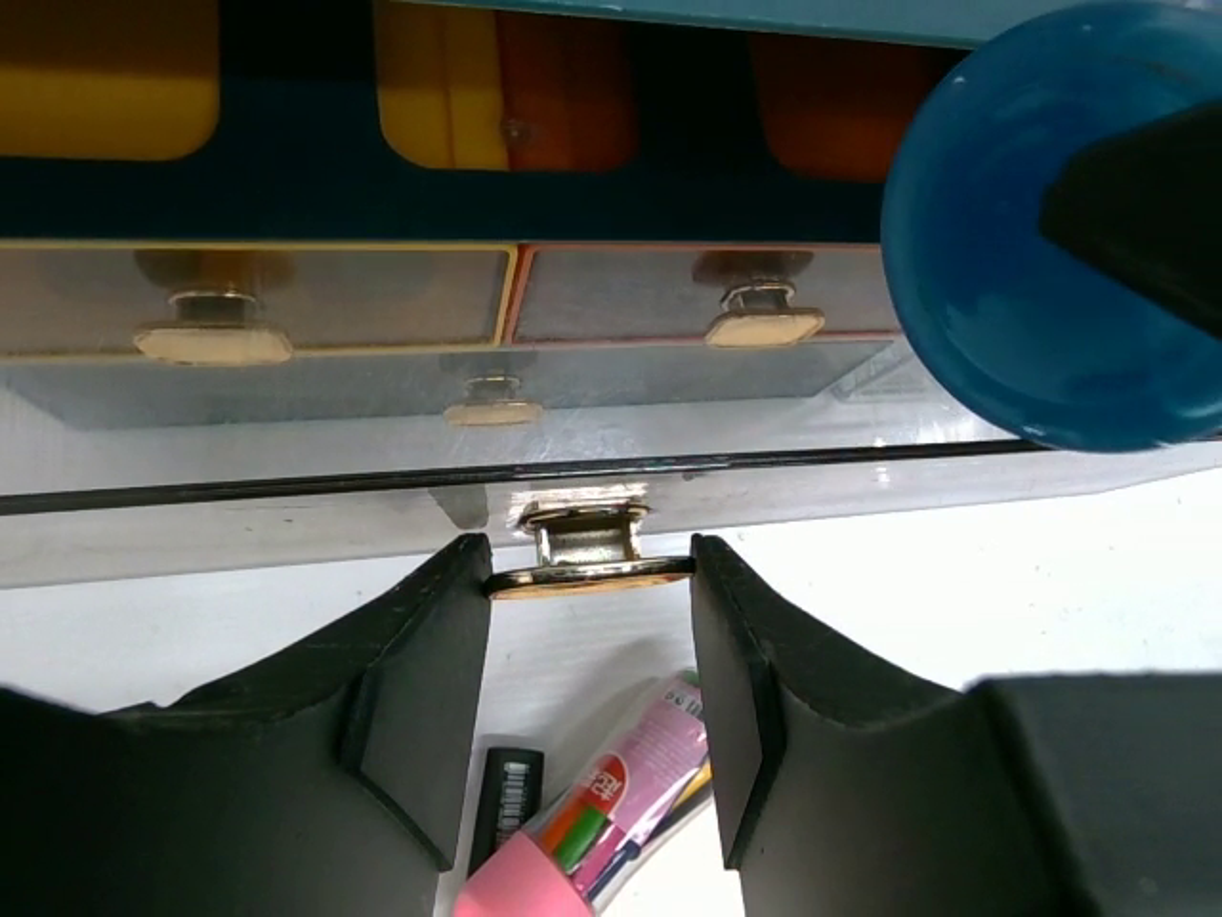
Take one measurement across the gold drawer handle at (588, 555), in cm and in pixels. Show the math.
Actual span ≈ 1.5 cm
Edge pixels: (587, 506), (590, 592)
Span in the image = √((590 - 587)² + (592 - 506)²) = 86 px
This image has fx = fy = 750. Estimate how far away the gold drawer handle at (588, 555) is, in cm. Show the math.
Distance from the camera = focal length · actual span / span in the image = 750 · 1.5 / 86 = 13.1 cm
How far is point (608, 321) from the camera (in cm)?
25.7
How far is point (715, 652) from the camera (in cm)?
10.9
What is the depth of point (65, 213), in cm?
17.0
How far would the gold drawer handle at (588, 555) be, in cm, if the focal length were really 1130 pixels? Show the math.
Distance from the camera = focal length · actual span / span in the image = 1130 · 1.5 / 86 = 19.7 cm
